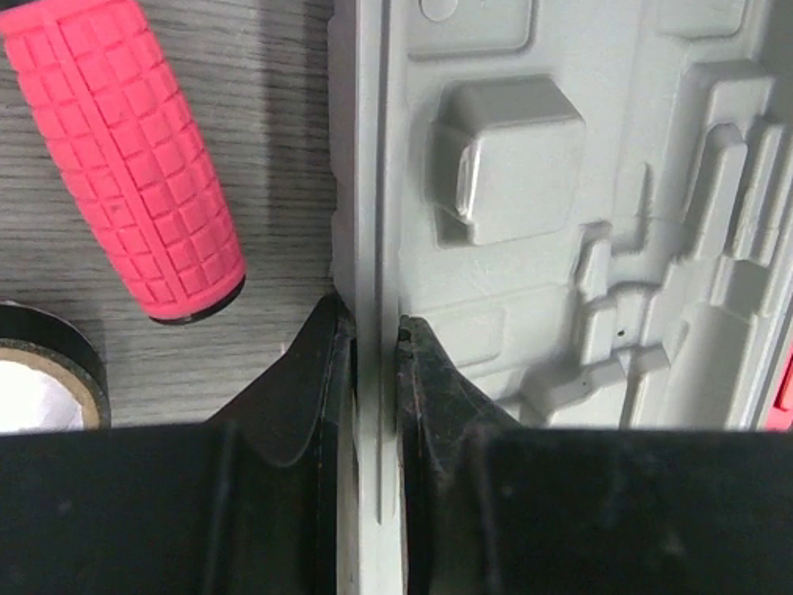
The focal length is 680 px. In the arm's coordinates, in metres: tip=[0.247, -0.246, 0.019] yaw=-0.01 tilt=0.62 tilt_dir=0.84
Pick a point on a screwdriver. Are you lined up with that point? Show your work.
Screwdriver: pixel (99, 85)
Where the gripper would land if lowered straight down: (371, 323)
Gap right in the image ~ -0.049 m
Gap up in the image ~ 0.060 m
Image right, in the arm's axes = (cos(yaw), sin(yaw)) = (cos(-0.01), sin(-0.01)) = (1.000, -0.010)
Image up, in the arm's axes = (-sin(yaw), cos(yaw)) = (0.010, 1.000)
Move = gap right * image right + gap up * image up = -0.049 * (1.000, -0.010) + 0.060 * (0.010, 1.000) = (-0.048, 0.060) m
Goal = tip + move = (0.247, -0.246) + (-0.048, 0.060) = (0.199, -0.186) m
Length of the move = sqrt((-0.048)**2 + 0.060**2) = 0.077 m
Lined up (within 0.02 m)? 0.077 >= 0.02, so no
